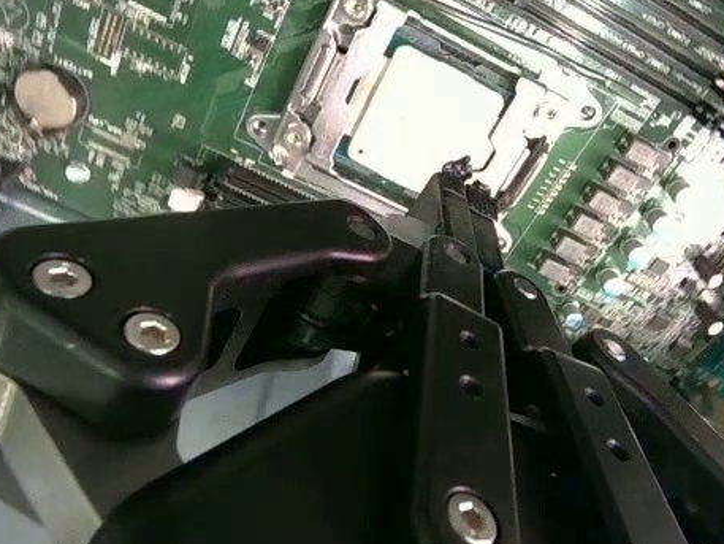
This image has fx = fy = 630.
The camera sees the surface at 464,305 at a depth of 11 centimetres.
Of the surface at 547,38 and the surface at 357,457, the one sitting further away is the surface at 547,38.
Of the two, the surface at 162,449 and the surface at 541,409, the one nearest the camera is the surface at 162,449.
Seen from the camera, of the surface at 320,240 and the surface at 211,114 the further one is the surface at 211,114.
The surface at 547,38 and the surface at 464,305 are 12 centimetres apart.
